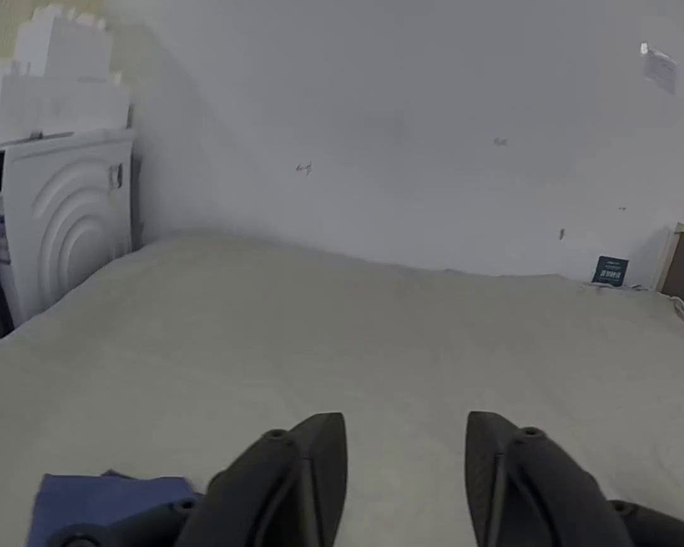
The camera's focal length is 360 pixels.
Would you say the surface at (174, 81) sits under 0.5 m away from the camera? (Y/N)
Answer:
N
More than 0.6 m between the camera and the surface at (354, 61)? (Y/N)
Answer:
Y
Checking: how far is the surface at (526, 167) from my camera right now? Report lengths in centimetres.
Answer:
110.7 cm
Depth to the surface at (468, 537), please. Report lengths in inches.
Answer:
12.6 in
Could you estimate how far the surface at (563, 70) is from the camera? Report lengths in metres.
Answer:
0.963 m
